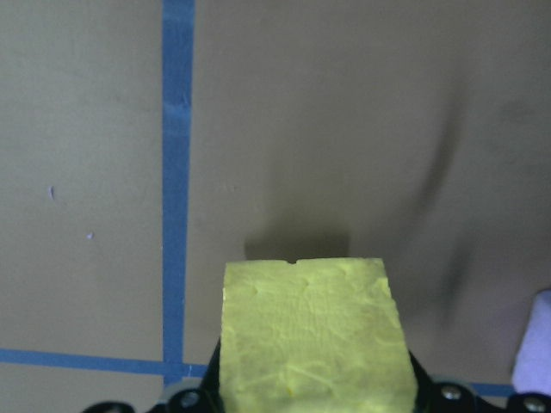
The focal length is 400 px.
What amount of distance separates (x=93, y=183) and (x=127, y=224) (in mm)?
21

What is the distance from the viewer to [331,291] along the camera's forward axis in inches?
5.29

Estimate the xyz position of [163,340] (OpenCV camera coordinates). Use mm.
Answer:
(-58, 67, 199)

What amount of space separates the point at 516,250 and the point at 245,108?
0.434 ft

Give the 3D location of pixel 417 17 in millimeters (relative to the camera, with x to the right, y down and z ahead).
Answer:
(45, -61, 128)

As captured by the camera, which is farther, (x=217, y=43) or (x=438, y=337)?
(x=438, y=337)

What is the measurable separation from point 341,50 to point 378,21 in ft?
0.05

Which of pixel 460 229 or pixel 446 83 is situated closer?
pixel 446 83

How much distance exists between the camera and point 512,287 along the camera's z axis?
0.18 metres

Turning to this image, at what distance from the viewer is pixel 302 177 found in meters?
0.16

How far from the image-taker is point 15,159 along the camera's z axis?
15.0 cm

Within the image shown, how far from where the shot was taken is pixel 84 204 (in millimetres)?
160

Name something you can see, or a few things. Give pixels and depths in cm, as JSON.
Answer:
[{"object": "desk", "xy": [344, 129], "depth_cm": 14.6}]

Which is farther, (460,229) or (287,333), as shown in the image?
(460,229)

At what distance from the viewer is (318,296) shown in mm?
133

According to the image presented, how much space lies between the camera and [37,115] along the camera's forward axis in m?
0.14

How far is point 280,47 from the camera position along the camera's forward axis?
0.13 meters

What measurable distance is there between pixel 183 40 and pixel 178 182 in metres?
0.05
